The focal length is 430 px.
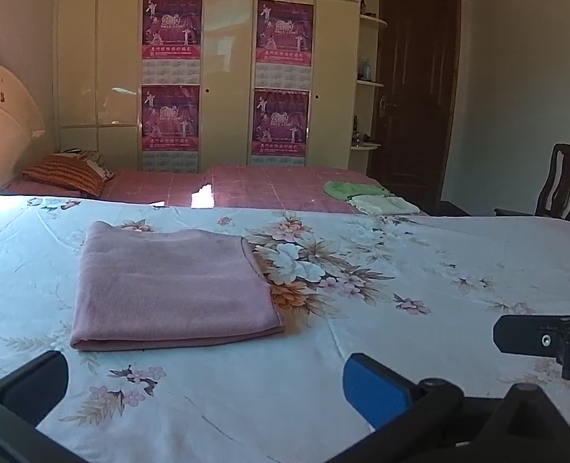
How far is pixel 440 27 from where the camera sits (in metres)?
3.221

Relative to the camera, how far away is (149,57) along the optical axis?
243.8 centimetres

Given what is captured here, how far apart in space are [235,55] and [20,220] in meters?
2.204

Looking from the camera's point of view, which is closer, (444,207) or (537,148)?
(537,148)

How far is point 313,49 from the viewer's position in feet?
8.766

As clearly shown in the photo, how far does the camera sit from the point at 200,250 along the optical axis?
0.603 meters

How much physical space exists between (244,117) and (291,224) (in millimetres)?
2076

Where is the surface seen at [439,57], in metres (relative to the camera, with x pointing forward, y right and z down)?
(3.322, 1.390, -1.496)

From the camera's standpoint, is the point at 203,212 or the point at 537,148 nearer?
the point at 203,212

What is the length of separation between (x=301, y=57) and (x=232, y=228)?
2234mm

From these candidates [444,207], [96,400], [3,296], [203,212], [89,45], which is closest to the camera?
[96,400]

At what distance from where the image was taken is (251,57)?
2.605m

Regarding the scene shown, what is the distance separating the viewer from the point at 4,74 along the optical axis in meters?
1.508

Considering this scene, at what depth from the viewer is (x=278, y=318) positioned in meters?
0.471

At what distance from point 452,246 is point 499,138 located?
2.784m

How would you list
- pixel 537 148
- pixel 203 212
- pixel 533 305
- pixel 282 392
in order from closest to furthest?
pixel 282 392 < pixel 533 305 < pixel 203 212 < pixel 537 148

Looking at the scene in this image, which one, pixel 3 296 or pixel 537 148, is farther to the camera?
pixel 537 148

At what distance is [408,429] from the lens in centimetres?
7.7

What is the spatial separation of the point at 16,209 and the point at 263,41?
224.9 centimetres

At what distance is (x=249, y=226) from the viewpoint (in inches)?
31.00

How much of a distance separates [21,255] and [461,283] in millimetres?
704

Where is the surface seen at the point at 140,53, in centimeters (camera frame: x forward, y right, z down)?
(241.3, -86.7, -113.8)

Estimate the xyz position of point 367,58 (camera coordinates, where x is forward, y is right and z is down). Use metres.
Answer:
(3.139, 0.692, -1.353)
